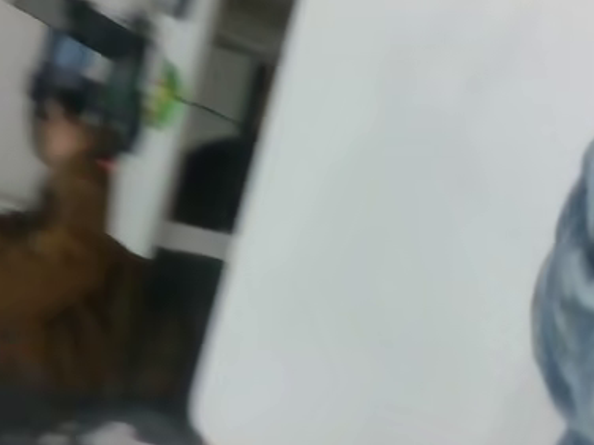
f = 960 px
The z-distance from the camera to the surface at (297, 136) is 793 mm.
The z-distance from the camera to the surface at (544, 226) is 471 mm.
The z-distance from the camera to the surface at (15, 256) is 2015 mm.
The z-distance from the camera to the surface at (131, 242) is 1816 mm.
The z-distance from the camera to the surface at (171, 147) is 1701 mm.
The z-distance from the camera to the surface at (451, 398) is 512 mm.
